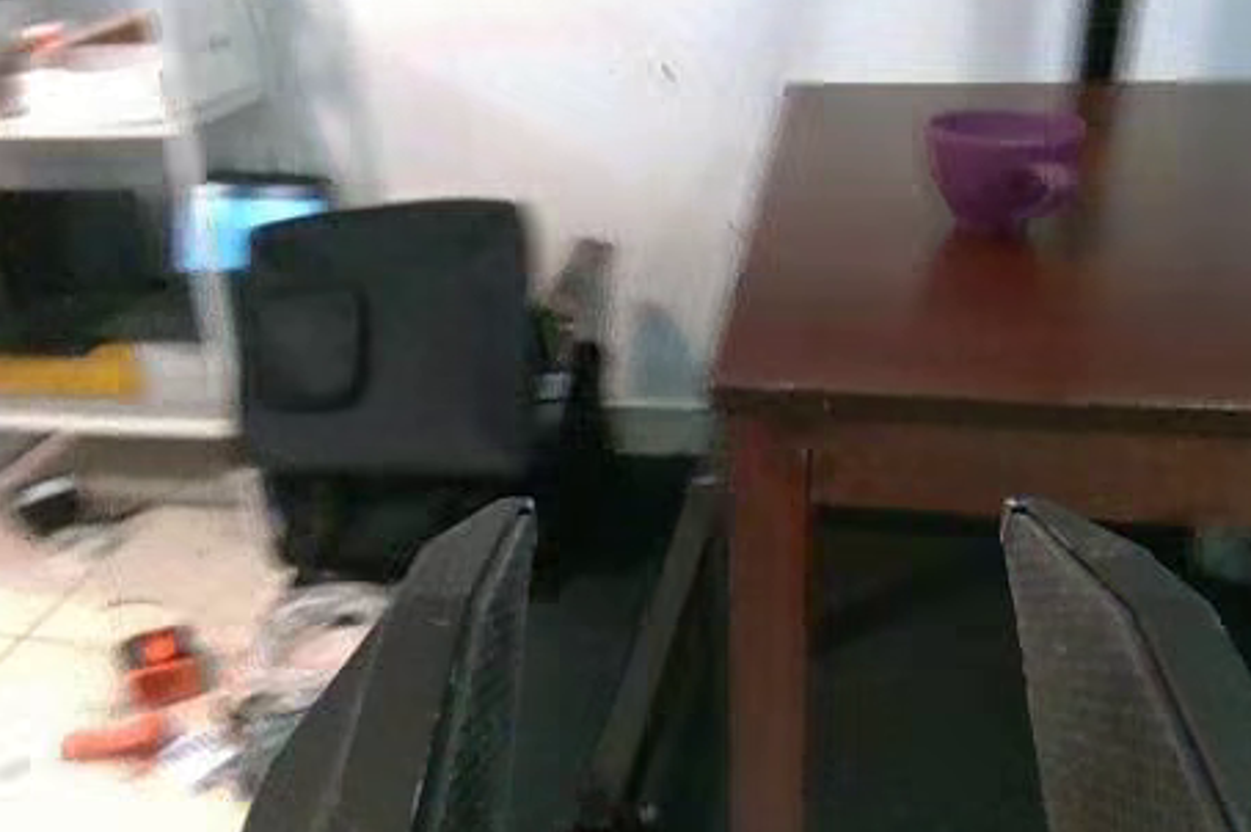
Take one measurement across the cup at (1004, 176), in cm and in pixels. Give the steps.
Actual size ≈ 7.9 cm
Edges: (932, 176), (1078, 176)
Size in the image = 1078 - 932 = 146 px
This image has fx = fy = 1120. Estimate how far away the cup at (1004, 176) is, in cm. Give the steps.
Distance from the camera = focal length × actual size / size in the image = 1120 × 7.9 / 146 = 60.6 cm
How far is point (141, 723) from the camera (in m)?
1.156
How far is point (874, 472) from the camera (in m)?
0.507
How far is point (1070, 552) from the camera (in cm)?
9.4
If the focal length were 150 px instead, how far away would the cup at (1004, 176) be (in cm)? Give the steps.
Distance from the camera = focal length × actual size / size in the image = 150 × 7.9 / 146 = 8.1 cm
